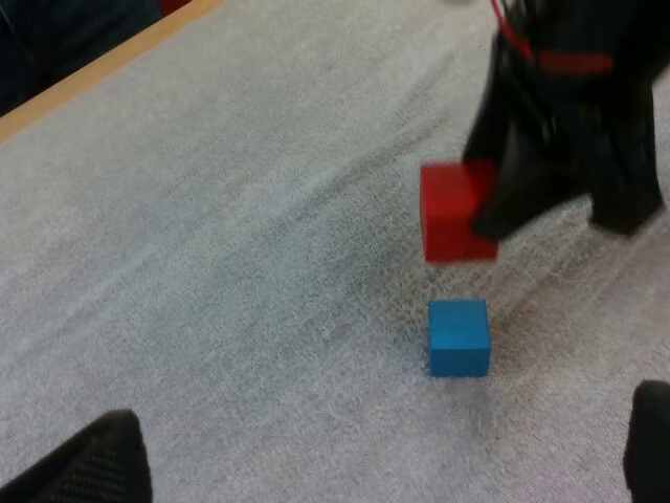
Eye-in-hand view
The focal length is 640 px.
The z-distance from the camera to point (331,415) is 421 millimeters.
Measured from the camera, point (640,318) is 424 millimeters away.
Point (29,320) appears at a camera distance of 509 millimeters.
